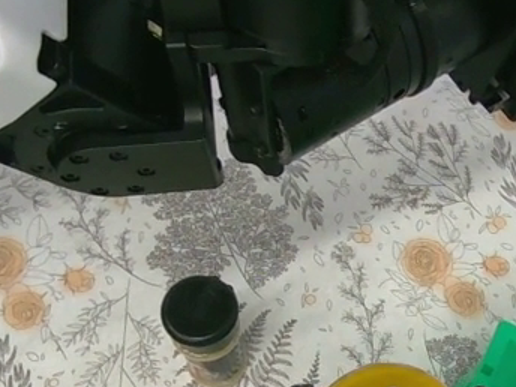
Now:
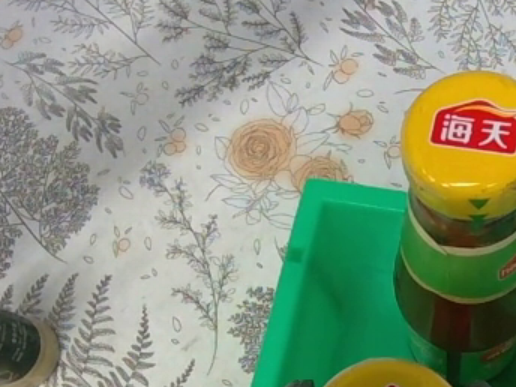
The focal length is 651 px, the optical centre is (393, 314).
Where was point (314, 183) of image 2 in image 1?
[506, 325]
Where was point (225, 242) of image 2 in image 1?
[387, 323]
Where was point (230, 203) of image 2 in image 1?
[396, 294]
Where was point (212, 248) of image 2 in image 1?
[377, 324]
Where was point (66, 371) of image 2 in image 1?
[248, 383]
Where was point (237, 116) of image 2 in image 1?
[413, 230]
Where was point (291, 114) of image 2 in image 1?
[452, 243]
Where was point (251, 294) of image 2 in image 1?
hidden
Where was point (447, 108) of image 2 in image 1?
out of view
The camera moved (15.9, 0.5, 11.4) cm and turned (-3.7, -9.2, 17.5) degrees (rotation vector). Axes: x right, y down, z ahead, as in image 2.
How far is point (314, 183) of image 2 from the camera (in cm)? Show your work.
Match in image 1: (506, 325)
Lens distortion: small
Without the rotation = (506, 325) rotated by (3.7, 9.2, -17.5) degrees = (608, 231)
Disparity in x = 608 - 314 = 294 px
Pixels from centre = 608 - 393 = 215 px
Depth = (focal length × move right - pixels from centre × move ahead) / disparity = (651 × 15.9 - 215 × 11.4) / 294 = (10350.9 - 2451) / 294 = 7899.9 / 294 = 26.9 cm
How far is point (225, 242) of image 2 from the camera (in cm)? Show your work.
Match in image 1: (387, 323)
Lens distortion: small
Without the rotation = (387, 323) rotated by (3.7, 9.2, -17.5) degrees = (487, 267)
Disparity in x = 487 - 225 = 262 px
Pixels from centre = 487 - 393 = 94 px
Depth = (focal length × move right - pixels from centre × move ahead) / disparity = (651 × 15.9 - 94 × 11.4) / 262 = (10350.9 - 1071.6) / 262 = 9279.3 / 262 = 35.4 cm
